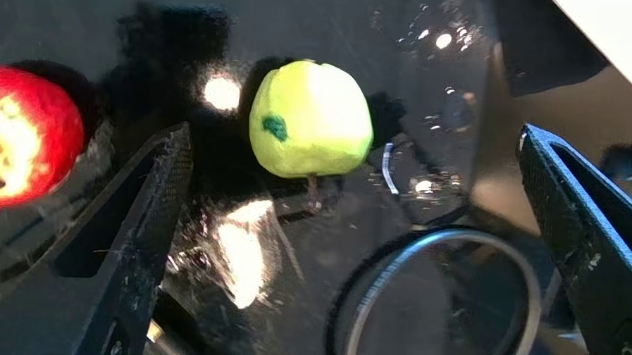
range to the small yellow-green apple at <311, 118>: 0.118 m.
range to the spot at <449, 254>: 0.180 m.
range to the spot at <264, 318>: 0.166 m.
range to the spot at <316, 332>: 0.174 m.
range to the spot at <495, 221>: 0.183 m.
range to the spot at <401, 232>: 0.173 m.
